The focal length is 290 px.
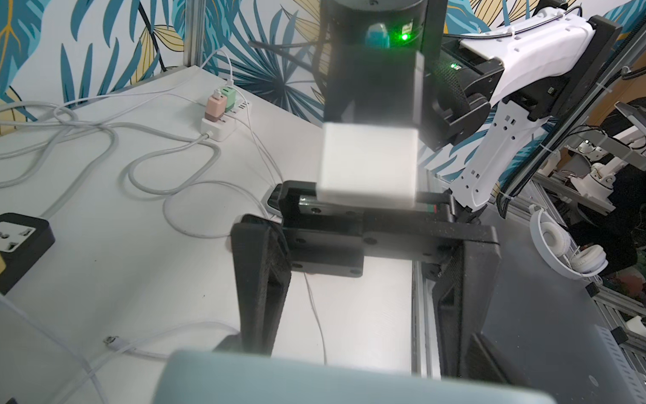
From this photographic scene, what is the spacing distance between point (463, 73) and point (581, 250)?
0.829m

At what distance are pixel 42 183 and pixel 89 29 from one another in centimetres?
30.2

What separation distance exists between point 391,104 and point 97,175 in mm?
558

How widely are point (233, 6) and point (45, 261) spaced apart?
67.9 centimetres

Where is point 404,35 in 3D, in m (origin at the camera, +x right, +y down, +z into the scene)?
(0.045, -0.086, 0.148)

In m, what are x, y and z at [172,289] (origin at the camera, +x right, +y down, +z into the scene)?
(-0.196, 0.107, 0.412)

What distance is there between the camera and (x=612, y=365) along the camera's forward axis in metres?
0.555

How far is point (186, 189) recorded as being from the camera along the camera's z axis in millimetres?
533

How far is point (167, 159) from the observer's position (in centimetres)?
56.7

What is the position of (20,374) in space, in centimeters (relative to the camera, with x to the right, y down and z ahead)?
(-28.7, 15.3, 32.0)

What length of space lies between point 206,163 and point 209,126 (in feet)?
0.295

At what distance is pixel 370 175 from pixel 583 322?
83.7cm

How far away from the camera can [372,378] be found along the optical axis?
6.3 centimetres

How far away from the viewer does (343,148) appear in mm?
83

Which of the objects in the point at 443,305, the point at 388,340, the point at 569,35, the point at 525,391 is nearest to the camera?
the point at 525,391

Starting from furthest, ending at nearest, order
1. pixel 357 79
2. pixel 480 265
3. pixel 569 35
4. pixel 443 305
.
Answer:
pixel 569 35
pixel 443 305
pixel 480 265
pixel 357 79

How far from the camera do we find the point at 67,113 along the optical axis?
0.562 metres

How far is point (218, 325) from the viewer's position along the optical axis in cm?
39.8

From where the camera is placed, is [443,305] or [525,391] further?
[443,305]

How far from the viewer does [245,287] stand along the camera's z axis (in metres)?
0.148

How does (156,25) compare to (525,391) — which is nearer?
(525,391)

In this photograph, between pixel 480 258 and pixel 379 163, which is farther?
pixel 480 258

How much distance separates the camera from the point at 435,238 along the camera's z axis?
0.478ft
